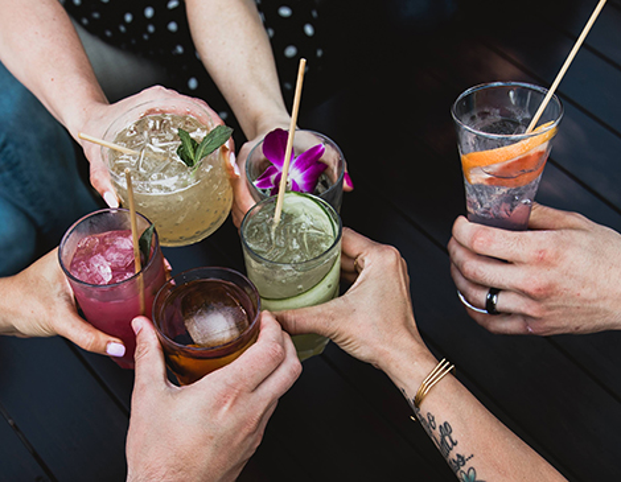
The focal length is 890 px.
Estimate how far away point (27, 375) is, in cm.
81.2
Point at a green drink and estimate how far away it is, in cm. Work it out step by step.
Location: (293, 258)
Opposite edges: (286, 194), (308, 357)
Size in pixels = sqrt((308 - 286)^2 + (357 - 194)^2) = 164 px
Actual size: about 12.4 cm
Depth = focal length * actual size / size in pixels = 890 * 12.4 / 164 = 67.3 cm
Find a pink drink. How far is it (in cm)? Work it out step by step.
Location: (111, 275)
Opposite edges: (94, 213), (132, 367)
Size in pixels = sqrt((132 - 94)^2 + (367 - 213)^2) = 159 px
Actual size: about 11.7 cm
Depth = focal length * actual size / size in pixels = 890 * 11.7 / 159 = 65.5 cm
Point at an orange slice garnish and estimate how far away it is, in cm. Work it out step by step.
Location: (509, 161)
Opposite edges: (465, 176), (555, 134)
Size in pixels = sqrt((555 - 465)^2 + (176 - 134)^2) = 99 px
Actual size: about 7.6 cm
Depth = focal length * actual size / size in pixels = 890 * 7.6 / 99 = 68.3 cm
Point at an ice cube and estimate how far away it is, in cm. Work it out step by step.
Location: (216, 325)
Opposite edges: (188, 329), (246, 320)
Size in pixels = sqrt((246 - 188)^2 + (329 - 320)^2) = 59 px
Actual size: about 4.2 cm
Depth = focal length * actual size / size in pixels = 890 * 4.2 / 59 = 63.4 cm
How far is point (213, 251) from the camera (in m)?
0.864
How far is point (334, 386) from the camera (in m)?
0.792
